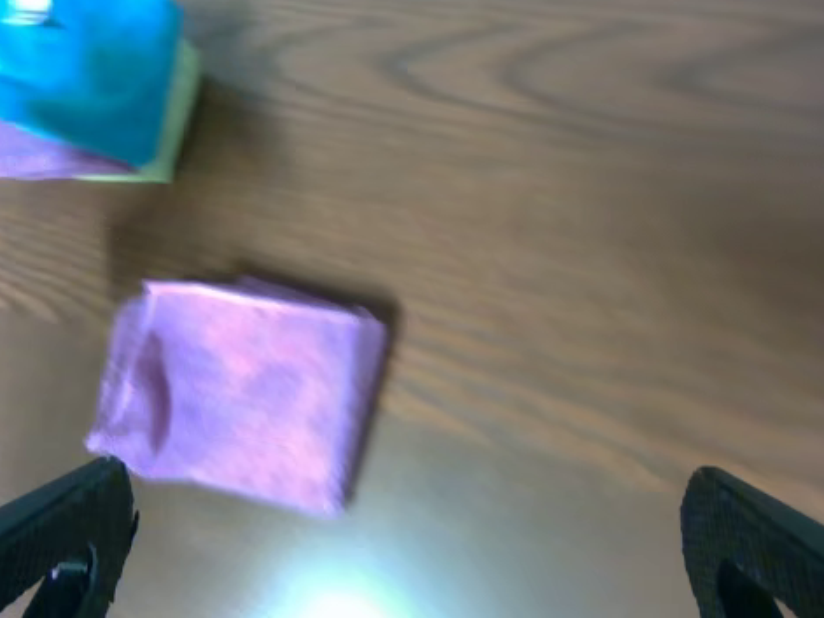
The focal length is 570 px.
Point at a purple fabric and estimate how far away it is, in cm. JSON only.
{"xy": [242, 370], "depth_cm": 33.0}
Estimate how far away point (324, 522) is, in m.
0.331
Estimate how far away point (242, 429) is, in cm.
32.6
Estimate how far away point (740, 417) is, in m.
0.286
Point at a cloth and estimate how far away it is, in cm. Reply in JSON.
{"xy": [70, 81], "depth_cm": 41.0}
